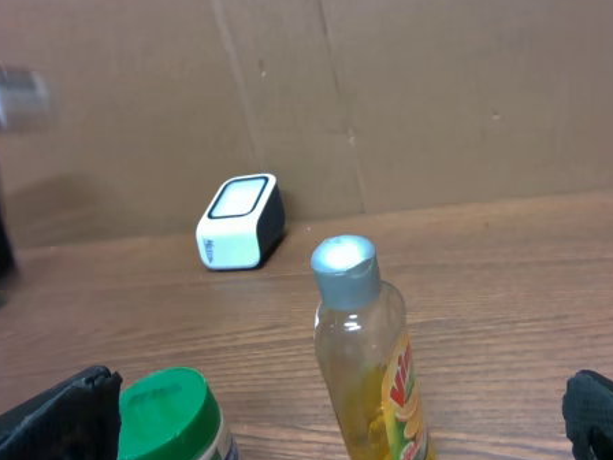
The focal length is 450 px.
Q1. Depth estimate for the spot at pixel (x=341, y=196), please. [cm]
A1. 66.0 cm.

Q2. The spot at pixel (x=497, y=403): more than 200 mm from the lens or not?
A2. Yes.

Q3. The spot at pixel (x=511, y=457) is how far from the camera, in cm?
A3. 25.9 cm.

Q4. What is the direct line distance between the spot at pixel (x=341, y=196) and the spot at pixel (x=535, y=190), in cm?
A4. 27.1 cm.

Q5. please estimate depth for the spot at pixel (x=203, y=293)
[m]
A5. 0.561 m.

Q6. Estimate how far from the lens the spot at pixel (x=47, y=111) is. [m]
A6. 0.317 m.

